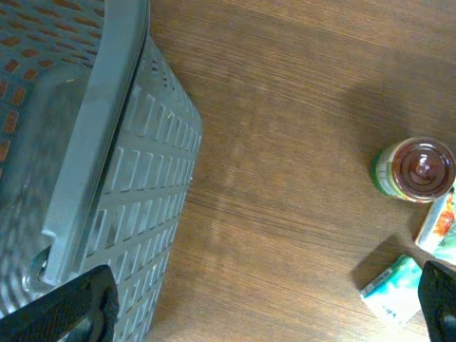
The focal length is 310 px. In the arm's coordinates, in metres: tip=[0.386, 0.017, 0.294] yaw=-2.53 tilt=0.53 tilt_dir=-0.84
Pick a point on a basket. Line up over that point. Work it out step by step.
Basket: at (84, 122)
Going straight down, the gripper lands at: (284, 214)
Offset right in the image ≈ -0.078 m
Offset up in the image ≈ 0.056 m
Image right, in the arm's axes = (cos(yaw), sin(yaw)) = (cos(-2.53), sin(-2.53)) = (-0.819, -0.574)
Image up, in the arm's axes = (-sin(yaw), cos(yaw)) = (0.574, -0.819)
Move = offset right × image right + offset up × image up = -0.078 × (-0.819, -0.574) + 0.056 × (0.574, -0.819) = (0.096, -0.001) m
Target = tip + move = (0.386, 0.017) + (0.096, -0.001) = (0.482, 0.016) m
Distance to move = √(0.096² + (-0.001)²) = 0.096 m
Already lined up (within 0.02 m)? 0.096 ≥ 0.02, so no
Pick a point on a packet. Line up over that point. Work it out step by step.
Packet: at (389, 294)
Going straight down, the gripper lands at: (284, 214)
Offset right in the image ≈ 0.124 m
Offset up in the image ≈ -0.090 m
Image right, in the arm's axes = (cos(yaw), sin(yaw)) = (cos(-2.53), sin(-2.53)) = (-0.819, -0.574)
Image up, in the arm's axes = (-sin(yaw), cos(yaw)) = (0.574, -0.819)
Move = offset right × image right + offset up × image up = 0.124 × (-0.819, -0.574) + (-0.090) × (0.574, -0.819) = (-0.153, 0.003) m
Target = tip + move = (0.386, 0.017) + (-0.153, 0.003) = (0.233, 0.020) m
Distance to move = √((-0.153)² + 0.003²) = 0.153 m
Already lined up (within 0.02 m)? 0.153 ≥ 0.02, so no
